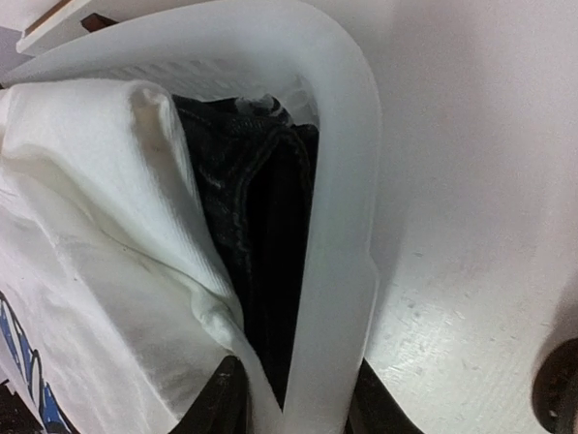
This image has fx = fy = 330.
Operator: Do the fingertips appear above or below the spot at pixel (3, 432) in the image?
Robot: Above.
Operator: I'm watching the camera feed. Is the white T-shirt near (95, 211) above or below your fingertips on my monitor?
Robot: Above.
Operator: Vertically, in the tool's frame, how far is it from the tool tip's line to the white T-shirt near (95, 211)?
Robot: 3.4 cm up.
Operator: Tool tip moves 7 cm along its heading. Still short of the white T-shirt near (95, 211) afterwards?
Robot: Nope.
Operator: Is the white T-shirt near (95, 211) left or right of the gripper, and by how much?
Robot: 7.6 cm left.
